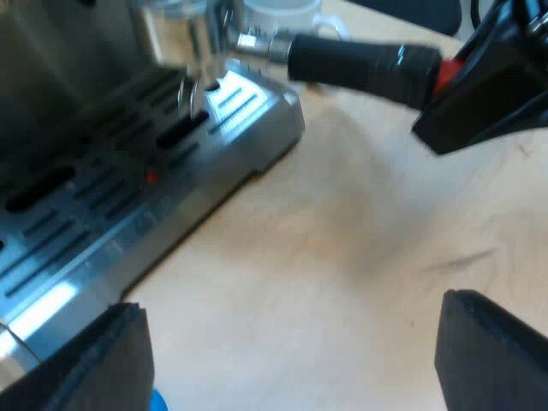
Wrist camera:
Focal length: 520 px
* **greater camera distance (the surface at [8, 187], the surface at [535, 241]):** The surface at [535, 241]
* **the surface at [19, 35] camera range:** 35.0 centimeters
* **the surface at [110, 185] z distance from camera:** 37.8 centimeters
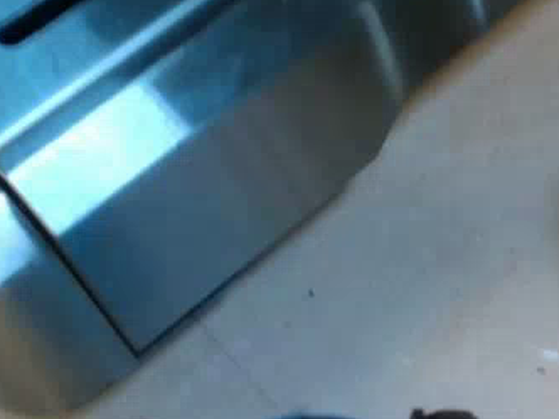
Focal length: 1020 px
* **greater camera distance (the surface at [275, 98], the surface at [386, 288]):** The surface at [386, 288]
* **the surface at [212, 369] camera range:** 18.7 centimeters
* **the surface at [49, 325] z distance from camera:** 15.1 centimeters
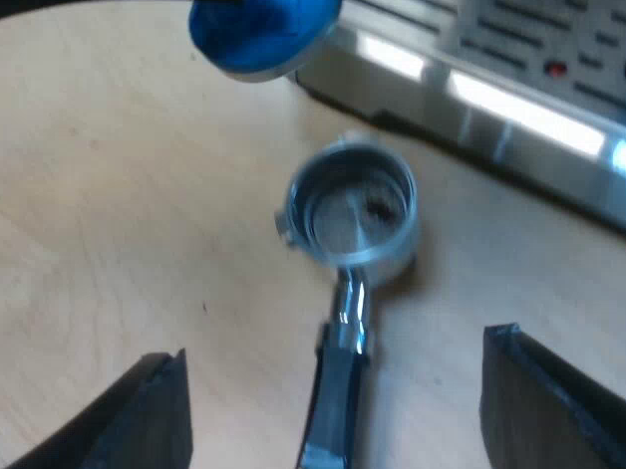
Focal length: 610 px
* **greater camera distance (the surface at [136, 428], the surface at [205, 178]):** The surface at [205, 178]
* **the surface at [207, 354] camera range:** 31.7 centimeters
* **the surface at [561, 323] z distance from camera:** 28.8 centimeters
